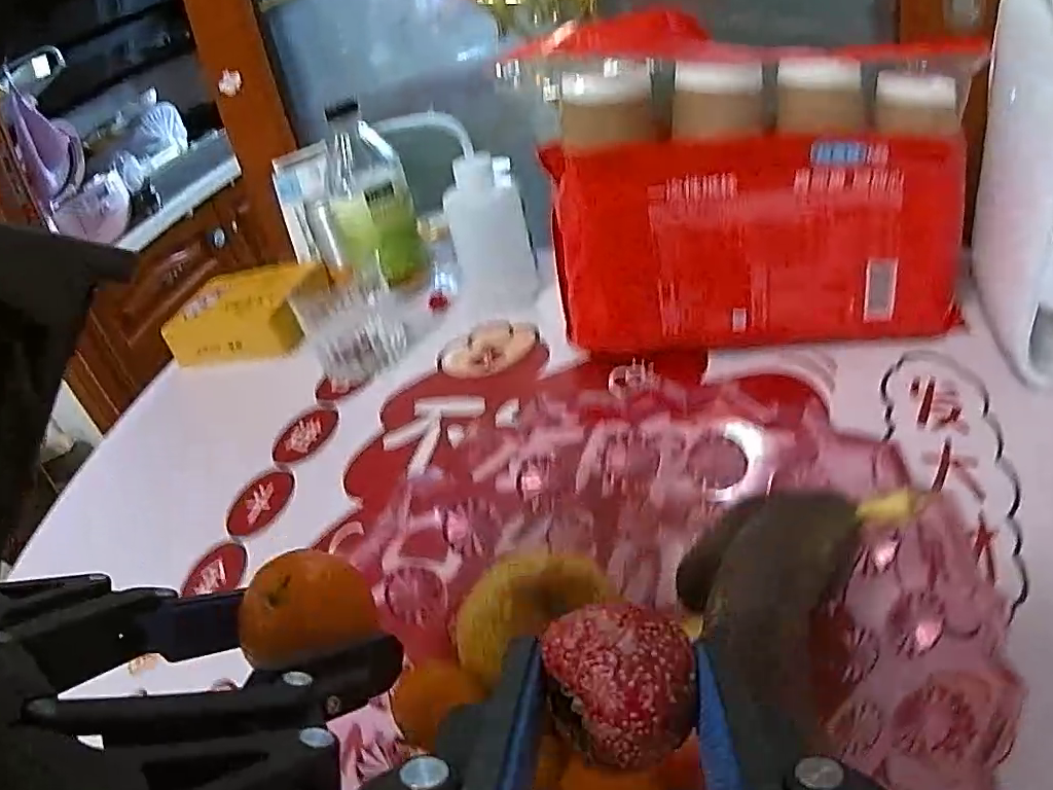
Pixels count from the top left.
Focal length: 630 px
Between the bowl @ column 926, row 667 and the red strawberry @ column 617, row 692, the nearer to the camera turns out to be the red strawberry.
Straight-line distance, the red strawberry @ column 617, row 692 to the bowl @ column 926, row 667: 16 centimeters.
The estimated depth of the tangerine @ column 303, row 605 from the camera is 16 centimeters.
